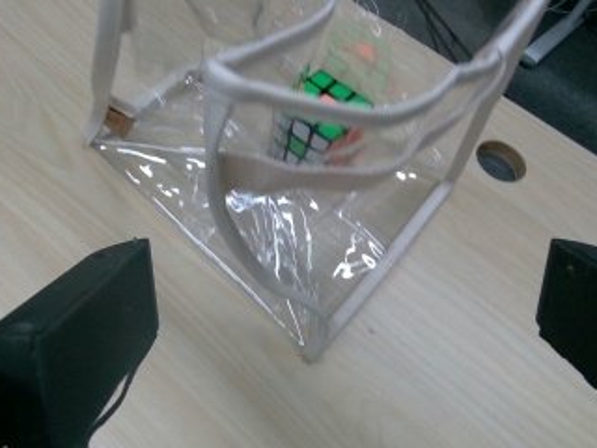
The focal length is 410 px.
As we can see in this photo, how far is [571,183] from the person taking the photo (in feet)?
1.241

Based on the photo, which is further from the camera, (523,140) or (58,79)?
(523,140)

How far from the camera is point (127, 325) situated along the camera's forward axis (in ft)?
0.252

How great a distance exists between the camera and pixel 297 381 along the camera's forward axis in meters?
0.263

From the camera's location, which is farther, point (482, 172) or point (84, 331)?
point (482, 172)

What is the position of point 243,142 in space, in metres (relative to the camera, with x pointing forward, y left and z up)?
(0.351, 0.047, 0.070)

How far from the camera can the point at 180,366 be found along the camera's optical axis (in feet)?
0.851

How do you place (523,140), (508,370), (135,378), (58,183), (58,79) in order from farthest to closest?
(523,140), (58,79), (58,183), (508,370), (135,378)

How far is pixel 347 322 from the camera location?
286 millimetres

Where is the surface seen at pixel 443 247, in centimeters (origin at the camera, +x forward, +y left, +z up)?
(32.5, -11.7, -1.9)

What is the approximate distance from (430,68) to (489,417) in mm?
343

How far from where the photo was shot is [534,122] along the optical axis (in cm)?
41.2

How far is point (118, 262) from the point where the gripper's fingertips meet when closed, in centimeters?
5.8

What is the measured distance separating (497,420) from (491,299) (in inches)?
3.39

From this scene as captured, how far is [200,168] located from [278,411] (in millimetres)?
193

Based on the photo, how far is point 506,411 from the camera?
0.268 meters

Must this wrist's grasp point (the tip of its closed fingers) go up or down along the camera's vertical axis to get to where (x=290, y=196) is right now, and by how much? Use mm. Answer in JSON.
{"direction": "up", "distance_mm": 28}

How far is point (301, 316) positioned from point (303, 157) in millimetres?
137

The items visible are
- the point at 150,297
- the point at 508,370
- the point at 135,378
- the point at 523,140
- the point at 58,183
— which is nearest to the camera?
the point at 150,297

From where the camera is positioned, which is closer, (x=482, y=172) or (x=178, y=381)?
(x=178, y=381)

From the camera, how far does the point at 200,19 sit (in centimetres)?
42.2

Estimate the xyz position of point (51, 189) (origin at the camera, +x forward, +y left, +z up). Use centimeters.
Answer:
(30.9, 18.6, 2.6)

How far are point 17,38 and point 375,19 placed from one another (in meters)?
0.364

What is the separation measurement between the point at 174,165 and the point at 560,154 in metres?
0.369

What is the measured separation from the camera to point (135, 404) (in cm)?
24.7

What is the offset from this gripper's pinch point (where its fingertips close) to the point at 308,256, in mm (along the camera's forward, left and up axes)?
(194, 4, -18)

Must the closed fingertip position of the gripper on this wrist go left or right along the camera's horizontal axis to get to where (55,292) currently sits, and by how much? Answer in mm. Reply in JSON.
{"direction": "left", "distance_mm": 52}
